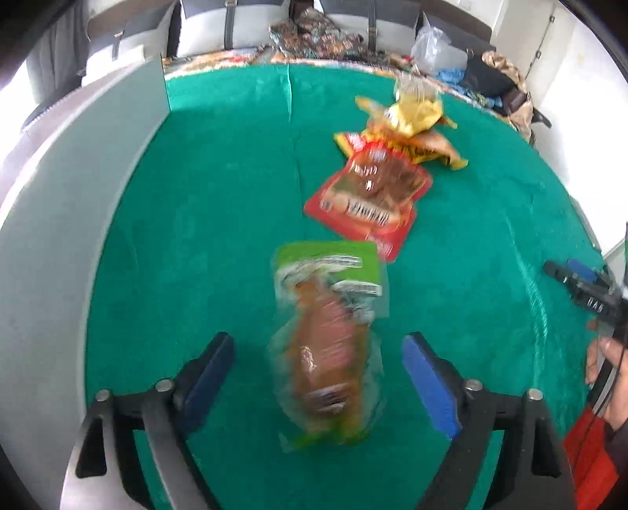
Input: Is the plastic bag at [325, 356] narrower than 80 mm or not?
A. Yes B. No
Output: A.
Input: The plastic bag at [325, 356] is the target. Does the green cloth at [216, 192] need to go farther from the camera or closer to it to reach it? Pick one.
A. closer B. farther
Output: A.
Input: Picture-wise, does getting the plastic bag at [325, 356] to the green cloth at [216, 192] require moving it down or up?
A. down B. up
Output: B.
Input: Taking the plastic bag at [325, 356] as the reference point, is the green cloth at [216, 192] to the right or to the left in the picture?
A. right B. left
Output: B.
